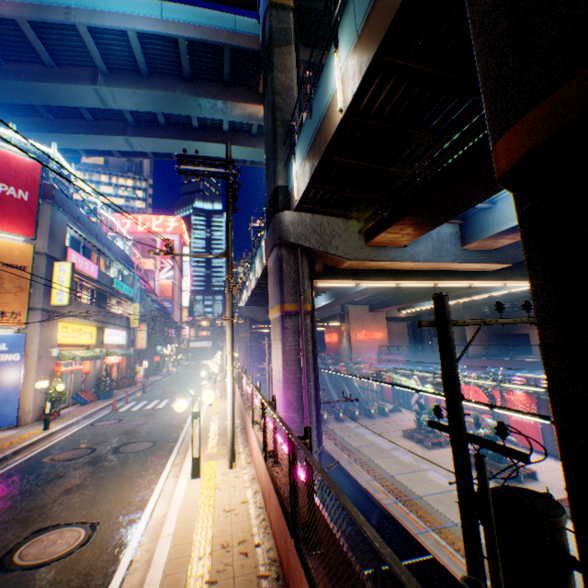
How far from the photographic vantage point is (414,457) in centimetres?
2344

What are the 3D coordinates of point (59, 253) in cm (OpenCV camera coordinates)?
(-1369, -238, 1714)

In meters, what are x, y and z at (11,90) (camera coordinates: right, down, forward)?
(-21.23, -15.29, 22.09)

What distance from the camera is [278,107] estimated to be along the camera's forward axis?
49.4ft

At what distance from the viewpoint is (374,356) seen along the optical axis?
47094mm

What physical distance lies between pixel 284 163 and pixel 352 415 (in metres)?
31.2

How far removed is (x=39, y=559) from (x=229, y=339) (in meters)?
5.50

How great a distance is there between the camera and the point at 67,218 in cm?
1808

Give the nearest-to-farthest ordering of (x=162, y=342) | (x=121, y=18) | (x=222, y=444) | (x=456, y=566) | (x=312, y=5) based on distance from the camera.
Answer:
(x=222, y=444)
(x=456, y=566)
(x=312, y=5)
(x=121, y=18)
(x=162, y=342)

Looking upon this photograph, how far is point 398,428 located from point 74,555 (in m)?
31.3

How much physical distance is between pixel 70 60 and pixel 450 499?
3916 cm

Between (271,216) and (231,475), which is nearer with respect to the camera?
(231,475)

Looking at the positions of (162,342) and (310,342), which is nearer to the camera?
(310,342)

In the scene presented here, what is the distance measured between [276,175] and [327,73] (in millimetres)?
5879

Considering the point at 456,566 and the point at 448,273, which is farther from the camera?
the point at 448,273

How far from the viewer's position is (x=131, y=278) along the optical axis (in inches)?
1227

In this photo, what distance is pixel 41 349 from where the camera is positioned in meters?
15.4

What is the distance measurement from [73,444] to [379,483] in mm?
17661

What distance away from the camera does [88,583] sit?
15.0 feet

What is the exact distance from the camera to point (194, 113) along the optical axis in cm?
2506

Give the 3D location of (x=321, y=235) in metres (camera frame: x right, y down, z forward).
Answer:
(1.25, -2.69, 13.53)

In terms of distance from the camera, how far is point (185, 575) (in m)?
4.38

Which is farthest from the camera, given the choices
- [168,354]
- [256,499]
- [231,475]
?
[168,354]
